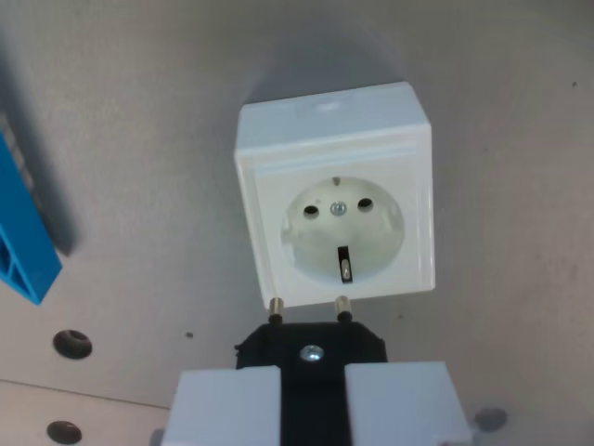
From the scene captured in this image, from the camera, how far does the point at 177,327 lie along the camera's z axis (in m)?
0.262

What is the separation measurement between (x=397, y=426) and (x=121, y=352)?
0.200 m

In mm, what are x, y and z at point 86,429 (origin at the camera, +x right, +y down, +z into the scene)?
(-109, 100, 293)

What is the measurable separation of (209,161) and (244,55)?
0.043 m

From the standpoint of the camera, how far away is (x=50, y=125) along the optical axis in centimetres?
21.5

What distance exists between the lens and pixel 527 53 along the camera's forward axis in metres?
0.206

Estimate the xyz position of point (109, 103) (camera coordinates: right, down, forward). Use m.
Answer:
(-0.070, -0.049, 0.212)

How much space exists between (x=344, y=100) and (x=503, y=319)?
0.437ft

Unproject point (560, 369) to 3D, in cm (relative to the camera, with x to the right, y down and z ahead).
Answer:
(12.8, 6.6, 27.8)

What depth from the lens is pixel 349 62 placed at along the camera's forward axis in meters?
0.206

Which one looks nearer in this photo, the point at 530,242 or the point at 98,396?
the point at 530,242

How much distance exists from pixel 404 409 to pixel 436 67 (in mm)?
145

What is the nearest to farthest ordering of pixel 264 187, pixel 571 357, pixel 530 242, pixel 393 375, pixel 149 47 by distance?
pixel 393 375, pixel 264 187, pixel 149 47, pixel 530 242, pixel 571 357

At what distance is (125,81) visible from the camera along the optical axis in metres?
0.208

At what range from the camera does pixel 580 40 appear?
205mm

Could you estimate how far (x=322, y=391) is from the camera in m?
0.110

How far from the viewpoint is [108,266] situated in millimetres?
245

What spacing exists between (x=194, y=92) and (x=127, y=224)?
0.064m

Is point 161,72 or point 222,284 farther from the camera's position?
point 222,284

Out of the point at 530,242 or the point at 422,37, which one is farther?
the point at 530,242

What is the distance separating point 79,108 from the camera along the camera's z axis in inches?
8.36

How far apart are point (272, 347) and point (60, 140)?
0.471 ft

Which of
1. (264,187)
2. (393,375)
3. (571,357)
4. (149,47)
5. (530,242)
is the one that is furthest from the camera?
(571,357)
